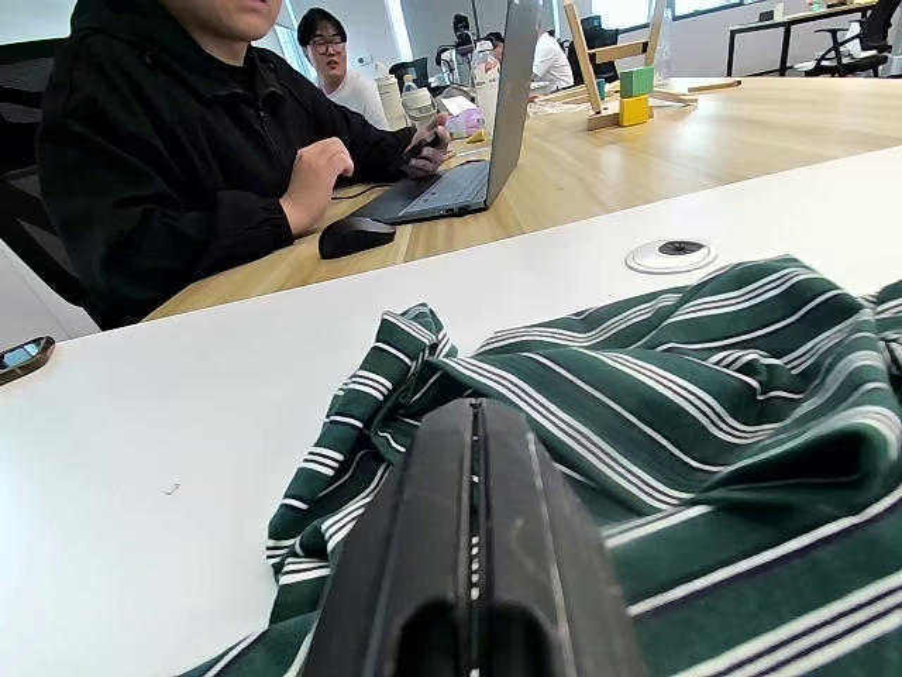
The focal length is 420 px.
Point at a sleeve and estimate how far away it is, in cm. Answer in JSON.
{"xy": [136, 246], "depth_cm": 53.3}
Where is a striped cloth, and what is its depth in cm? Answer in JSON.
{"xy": [715, 415], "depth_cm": 14.1}
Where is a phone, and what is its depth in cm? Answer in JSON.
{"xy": [26, 358], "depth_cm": 40.2}
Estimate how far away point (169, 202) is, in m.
0.572
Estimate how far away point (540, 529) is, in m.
0.061
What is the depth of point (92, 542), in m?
0.197
